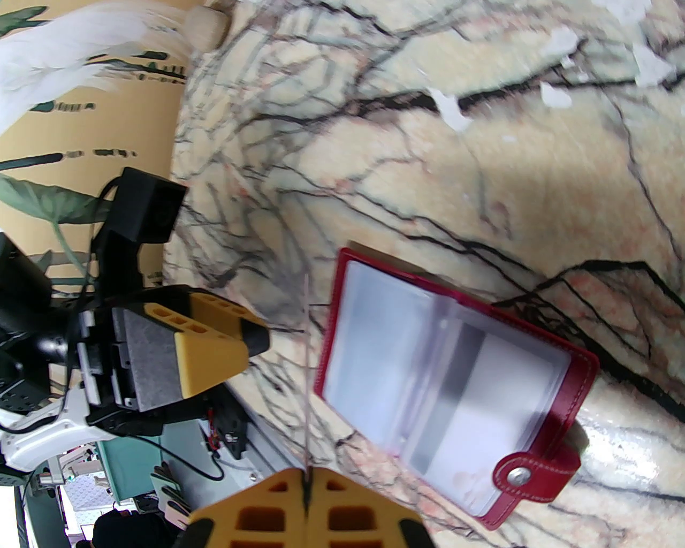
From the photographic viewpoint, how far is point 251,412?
1.089ft

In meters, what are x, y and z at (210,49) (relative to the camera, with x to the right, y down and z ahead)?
(-0.124, -0.287, 0.371)

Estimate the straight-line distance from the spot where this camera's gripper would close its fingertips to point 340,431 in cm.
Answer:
15.1

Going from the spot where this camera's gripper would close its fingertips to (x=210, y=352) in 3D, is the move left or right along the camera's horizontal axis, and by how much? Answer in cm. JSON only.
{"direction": "left", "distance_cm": 5.1}

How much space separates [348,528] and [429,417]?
10.4 centimetres

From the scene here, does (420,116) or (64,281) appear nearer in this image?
(420,116)

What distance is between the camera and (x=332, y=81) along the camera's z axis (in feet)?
0.725

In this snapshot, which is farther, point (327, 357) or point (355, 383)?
point (327, 357)

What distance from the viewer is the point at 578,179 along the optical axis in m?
0.107

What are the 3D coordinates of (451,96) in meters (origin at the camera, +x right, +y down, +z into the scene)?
(0.071, -0.090, 0.151)

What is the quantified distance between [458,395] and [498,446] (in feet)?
0.106

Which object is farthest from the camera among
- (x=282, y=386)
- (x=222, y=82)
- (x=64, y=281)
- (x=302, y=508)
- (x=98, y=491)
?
(x=98, y=491)

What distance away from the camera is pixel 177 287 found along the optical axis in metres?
0.242

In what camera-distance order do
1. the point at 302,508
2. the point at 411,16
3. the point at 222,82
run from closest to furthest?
the point at 302,508 → the point at 411,16 → the point at 222,82

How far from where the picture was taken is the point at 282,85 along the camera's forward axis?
0.271 metres

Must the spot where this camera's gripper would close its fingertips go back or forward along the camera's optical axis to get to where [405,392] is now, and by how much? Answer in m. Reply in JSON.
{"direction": "forward", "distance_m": 0.083}

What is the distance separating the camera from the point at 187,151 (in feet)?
1.530

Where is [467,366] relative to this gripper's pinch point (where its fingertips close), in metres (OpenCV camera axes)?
(0.068, -0.009, 0.054)

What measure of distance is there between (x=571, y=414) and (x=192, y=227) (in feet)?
1.452

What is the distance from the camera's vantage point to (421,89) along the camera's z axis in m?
0.165

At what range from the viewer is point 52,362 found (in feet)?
0.711

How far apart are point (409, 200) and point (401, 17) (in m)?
0.118

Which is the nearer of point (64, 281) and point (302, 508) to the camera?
point (302, 508)

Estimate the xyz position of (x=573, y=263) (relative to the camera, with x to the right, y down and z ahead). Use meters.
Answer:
(0.104, -0.005, 0.112)

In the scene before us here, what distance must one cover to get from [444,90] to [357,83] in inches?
2.68

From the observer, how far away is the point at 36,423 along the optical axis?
0.944ft

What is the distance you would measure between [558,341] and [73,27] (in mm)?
756
